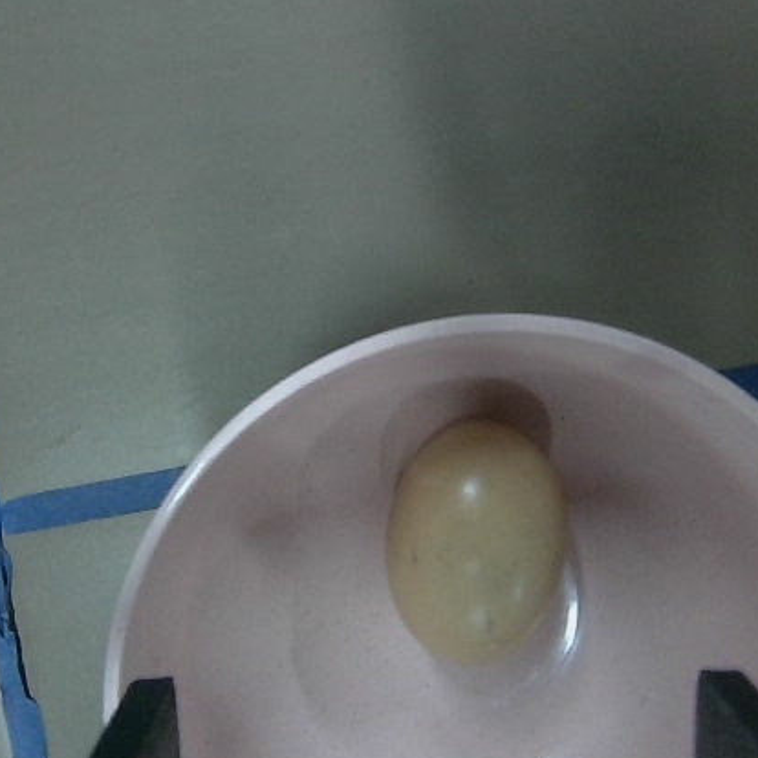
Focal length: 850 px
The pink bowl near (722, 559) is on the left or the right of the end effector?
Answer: right
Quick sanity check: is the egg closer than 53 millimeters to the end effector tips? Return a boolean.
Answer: true
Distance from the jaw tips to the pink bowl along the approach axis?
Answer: approximately 30 millimeters
